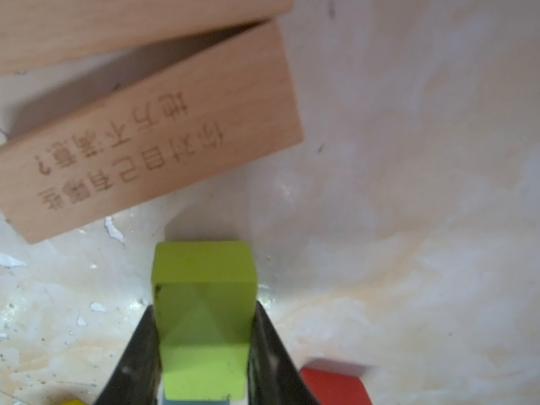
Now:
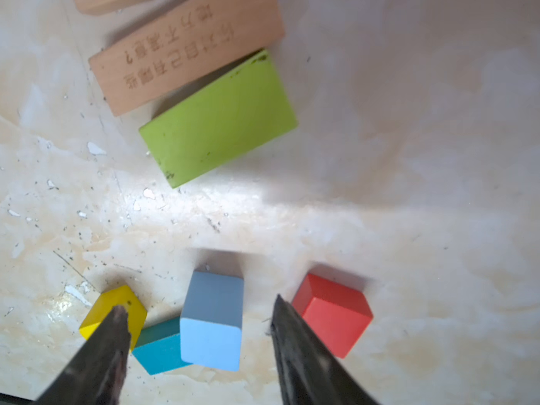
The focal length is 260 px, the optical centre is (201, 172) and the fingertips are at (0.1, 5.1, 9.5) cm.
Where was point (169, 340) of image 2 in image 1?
out of view
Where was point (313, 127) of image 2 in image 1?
[321, 227]
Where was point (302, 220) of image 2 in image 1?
[299, 321]
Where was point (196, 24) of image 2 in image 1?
[159, 120]
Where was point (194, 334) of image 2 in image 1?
out of view
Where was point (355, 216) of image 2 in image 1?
[360, 313]
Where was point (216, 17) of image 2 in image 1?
[194, 111]
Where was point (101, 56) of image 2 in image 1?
out of view
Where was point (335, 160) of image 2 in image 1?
[343, 261]
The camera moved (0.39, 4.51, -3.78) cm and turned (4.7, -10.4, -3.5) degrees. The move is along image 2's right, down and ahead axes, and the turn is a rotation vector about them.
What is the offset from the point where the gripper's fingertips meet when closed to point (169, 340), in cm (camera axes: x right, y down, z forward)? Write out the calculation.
Same point in image 1: out of view, so can't triangulate
Estimated depth ≈ 15.9 cm
Right of the camera ≈ -2.0 cm
Down from the camera ≈ 9.6 cm
Offset = (right, down, depth) - fingertips = (-2.0, 9.6, 15.9) - (0.1, 5.1, 9.5) = (-2.1, 4.5, 6.4) cm
Between the fingers? no
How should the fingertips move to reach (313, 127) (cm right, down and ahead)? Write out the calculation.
Same point in image 1: (321, 227)
Lens distortion: small
Without the rotation = (321, 227) rotated by (-4.7, 10.4, 3.5) degrees = (383, 267)
Parallax in y = 267 - 127 = 140 px
Pixels from centre = 267 - 172 = 95 px
Depth = (focal length * move down - pixels from centre * move ahead) / parallax = (260 * 4.51 - 95 * (-3.78)) / 140 = (1172.6 - (-359.1)) / 140 = 1531.7 / 140 = 10.9 cm
Right of the camera = (x - centre x) * depth / focal length = (313 - 201) * 10.9 / 260 = 4.7 cm
Down from the camera = (y - centre y) * depth / focal length = (127 - 172) * 10.9 / 260 = -1.9 cm
Offset = (right, down, depth) - fingertips = (4.7, -1.9, 10.9) - (0.1, 5.1, 9.5) = (4.6, -7.0, 1.4) cm
Between the fingers? no
